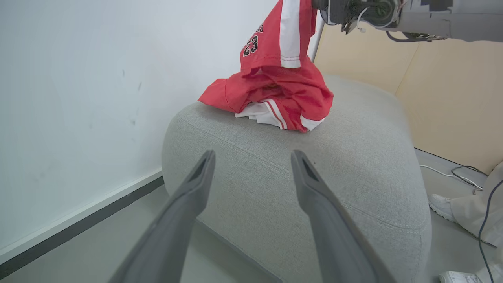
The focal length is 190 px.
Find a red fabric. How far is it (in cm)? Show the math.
Pixel: (294, 87)
Edges: (246, 43), (328, 111)
Apparent size = sqrt((328 - 246)^2 + (111 - 43)^2) = 107 px
Actual size ≈ 19.8 cm
Depth = focal length * actual size / apparent size = 190 * 19.8 / 107 = 35.2 cm
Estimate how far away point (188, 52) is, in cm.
54.7
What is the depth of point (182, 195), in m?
0.081
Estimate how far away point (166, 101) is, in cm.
55.6
